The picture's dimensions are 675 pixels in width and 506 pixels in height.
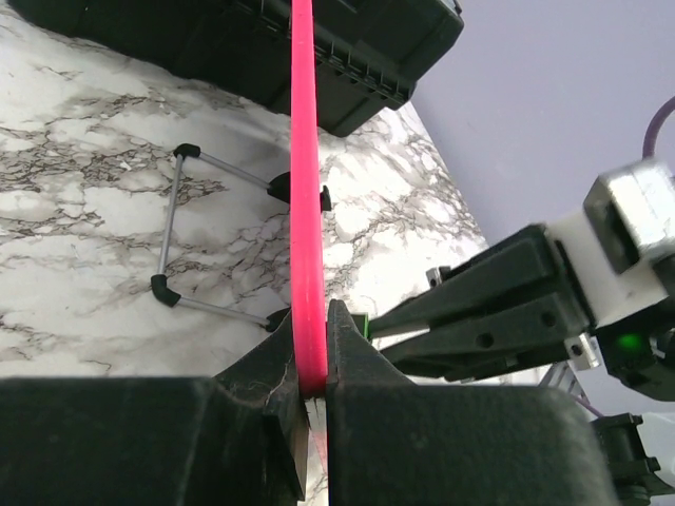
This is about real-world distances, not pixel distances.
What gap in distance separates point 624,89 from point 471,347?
66.3 cm

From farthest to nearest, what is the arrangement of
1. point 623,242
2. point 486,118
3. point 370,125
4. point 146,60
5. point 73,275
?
point 486,118 > point 370,125 > point 146,60 > point 73,275 > point 623,242

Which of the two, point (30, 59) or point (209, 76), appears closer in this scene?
point (30, 59)

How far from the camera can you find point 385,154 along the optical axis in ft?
2.159

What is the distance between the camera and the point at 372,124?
0.675 metres

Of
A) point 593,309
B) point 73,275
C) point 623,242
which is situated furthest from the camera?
point 73,275

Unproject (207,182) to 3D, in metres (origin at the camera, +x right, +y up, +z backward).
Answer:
(-0.121, 0.068, -0.374)

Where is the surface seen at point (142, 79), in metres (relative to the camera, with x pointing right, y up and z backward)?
(-0.181, 0.163, -0.374)

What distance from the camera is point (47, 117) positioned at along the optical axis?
0.970 ft

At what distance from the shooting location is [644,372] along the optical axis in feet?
0.916

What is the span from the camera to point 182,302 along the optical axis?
0.305 meters

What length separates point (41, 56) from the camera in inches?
12.36

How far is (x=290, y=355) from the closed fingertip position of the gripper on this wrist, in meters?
0.056

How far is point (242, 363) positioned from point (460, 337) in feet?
0.508

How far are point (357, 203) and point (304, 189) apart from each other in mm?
447

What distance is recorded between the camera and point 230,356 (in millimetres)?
313

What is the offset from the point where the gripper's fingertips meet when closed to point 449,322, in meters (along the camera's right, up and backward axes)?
(0.066, -0.016, -0.077)

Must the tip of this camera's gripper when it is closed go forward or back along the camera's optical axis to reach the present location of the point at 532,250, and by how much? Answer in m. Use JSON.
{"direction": "forward", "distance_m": 0.059}

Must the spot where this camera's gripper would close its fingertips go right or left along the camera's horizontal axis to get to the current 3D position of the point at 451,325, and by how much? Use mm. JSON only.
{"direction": "right", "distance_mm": 67}

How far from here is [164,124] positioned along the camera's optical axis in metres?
0.368

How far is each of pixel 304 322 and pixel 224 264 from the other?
28.2 centimetres

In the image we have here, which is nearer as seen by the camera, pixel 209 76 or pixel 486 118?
pixel 209 76

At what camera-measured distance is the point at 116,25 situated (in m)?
0.340

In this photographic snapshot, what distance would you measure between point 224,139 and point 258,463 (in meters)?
0.398

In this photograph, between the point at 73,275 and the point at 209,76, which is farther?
the point at 209,76

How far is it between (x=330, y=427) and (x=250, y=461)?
0.028 metres

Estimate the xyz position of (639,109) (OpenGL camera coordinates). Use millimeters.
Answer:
(473, 235, -645)
